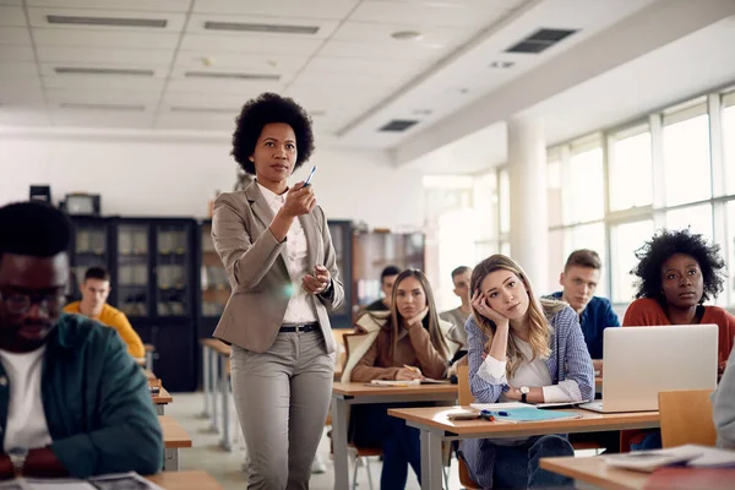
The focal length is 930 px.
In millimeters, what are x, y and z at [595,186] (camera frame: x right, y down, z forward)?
(2516, -641, 10250)

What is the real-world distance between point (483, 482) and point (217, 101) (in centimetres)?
759

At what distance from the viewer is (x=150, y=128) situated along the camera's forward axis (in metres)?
11.7

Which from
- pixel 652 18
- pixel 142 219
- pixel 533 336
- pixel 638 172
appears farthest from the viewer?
pixel 142 219

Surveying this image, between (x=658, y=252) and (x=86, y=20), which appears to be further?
(x=86, y=20)

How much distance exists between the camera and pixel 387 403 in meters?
4.40

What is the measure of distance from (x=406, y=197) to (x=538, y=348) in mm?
9658

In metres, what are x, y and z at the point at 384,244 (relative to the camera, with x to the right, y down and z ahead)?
(0.23, -0.01, 12.67)

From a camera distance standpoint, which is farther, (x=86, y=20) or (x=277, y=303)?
(x=86, y=20)

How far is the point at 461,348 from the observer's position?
4.93 m

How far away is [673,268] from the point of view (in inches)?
162

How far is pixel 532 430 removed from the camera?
8.93ft

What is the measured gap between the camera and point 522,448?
3.14m

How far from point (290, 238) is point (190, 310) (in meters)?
9.24

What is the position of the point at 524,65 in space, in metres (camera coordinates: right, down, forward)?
(1.43, -1.63, 8.43)

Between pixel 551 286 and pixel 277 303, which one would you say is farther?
pixel 551 286

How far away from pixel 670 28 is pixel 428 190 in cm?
700

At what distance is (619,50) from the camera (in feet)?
24.0

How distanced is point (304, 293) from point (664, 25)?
488cm

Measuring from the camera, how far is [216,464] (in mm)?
6363

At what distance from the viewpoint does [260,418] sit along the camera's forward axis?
2.75 metres

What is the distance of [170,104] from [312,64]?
7.91 ft

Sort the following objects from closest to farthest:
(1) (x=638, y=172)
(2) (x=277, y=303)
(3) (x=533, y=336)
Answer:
(2) (x=277, y=303) → (3) (x=533, y=336) → (1) (x=638, y=172)
